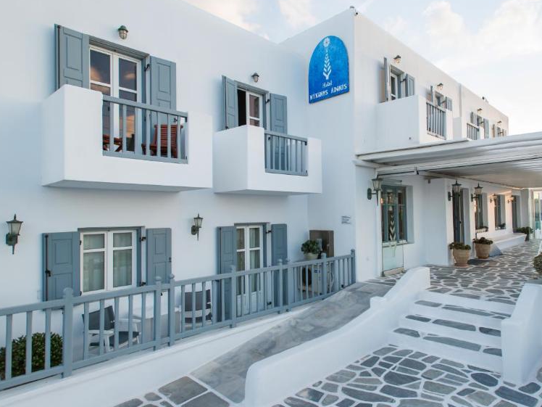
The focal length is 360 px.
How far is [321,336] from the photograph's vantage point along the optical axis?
611cm

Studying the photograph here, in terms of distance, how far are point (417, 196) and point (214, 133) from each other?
720 centimetres

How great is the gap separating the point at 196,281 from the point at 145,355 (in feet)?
4.22

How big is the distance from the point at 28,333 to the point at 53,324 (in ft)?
4.94

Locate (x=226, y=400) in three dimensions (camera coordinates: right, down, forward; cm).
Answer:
(-58, 266, 485)

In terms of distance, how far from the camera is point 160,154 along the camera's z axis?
20.2 ft

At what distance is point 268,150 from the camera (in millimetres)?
7745

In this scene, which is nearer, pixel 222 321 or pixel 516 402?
pixel 516 402

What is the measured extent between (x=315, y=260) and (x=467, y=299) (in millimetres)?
3161

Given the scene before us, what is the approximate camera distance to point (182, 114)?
6.35 meters

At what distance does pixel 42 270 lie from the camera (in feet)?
19.3

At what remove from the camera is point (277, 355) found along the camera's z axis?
499 centimetres

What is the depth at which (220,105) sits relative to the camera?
8.27m

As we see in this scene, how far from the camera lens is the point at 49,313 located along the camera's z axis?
15.2ft

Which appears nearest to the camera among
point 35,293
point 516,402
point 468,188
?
point 516,402

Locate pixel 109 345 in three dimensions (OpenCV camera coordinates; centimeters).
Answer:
(-248, 220, 575)

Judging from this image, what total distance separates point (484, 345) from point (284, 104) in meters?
7.00

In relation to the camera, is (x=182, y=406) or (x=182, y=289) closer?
(x=182, y=406)

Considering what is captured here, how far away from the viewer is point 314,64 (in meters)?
9.90

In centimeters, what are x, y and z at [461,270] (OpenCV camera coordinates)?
(570, 199, 1014)

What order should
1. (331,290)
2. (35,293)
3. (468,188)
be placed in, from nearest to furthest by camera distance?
1. (35,293)
2. (331,290)
3. (468,188)

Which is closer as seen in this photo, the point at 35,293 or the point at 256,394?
the point at 256,394

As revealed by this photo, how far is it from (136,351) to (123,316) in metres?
1.16
